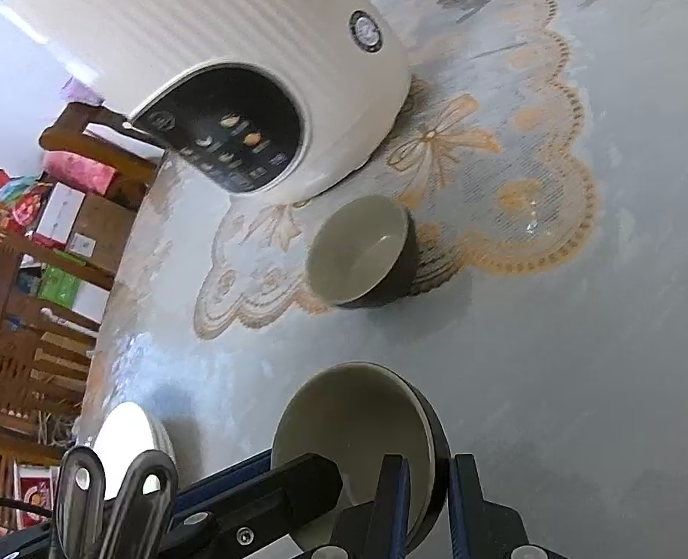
How far back from the lens is the surface at (317, 75) (cm)? 23.5 cm
depth of the surface at (615, 391)
Measure in cm. 14.3 cm
Determine whether the surface at (384, 355) is positioned at a distance of less than 30 cm from the camera. Yes or no? Yes
Tell me the distance from the viewpoint to the surface at (278, 385). Measure in cm. 25.9 cm
Please report the distance between the lens and the surface at (653, 38). Measure in cm. 19.8 cm
Quick sanity check: the surface at (671, 54) more than 40 cm out from the camera? Yes or no? No
